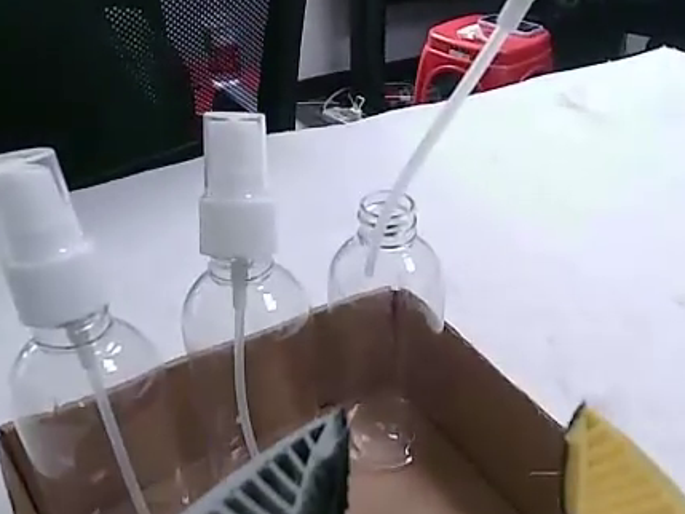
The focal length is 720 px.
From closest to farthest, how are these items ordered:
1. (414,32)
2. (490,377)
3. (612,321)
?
(490,377) → (612,321) → (414,32)

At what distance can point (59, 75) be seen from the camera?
681 mm

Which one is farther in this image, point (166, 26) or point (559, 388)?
point (166, 26)

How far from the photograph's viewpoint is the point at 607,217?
545 millimetres

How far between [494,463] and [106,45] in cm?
53.6

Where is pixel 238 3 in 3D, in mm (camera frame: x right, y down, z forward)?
(-99, -245, 723)

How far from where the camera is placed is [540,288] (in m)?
0.473

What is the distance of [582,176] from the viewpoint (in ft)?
1.974

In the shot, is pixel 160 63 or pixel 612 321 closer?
pixel 612 321

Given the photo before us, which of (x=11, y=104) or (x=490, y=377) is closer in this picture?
(x=490, y=377)

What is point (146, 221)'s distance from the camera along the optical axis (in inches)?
22.90

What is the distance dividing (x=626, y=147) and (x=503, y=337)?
29.7 centimetres

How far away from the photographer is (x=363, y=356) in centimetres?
36.0

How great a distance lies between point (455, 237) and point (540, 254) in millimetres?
65

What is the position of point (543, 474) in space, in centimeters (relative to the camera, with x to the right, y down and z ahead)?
(8.6, 9.3, 29.9)

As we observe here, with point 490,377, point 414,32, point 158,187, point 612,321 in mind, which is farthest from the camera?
point 414,32

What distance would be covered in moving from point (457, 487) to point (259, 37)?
544mm

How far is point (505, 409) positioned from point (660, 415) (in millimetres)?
117

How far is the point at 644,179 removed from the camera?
0.591 meters

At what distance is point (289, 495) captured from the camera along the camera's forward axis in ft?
0.333

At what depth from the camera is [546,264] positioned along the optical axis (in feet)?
1.624

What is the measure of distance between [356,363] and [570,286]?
187mm

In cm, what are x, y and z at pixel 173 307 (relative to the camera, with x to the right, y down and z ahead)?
(-11.2, 3.4, 49.2)
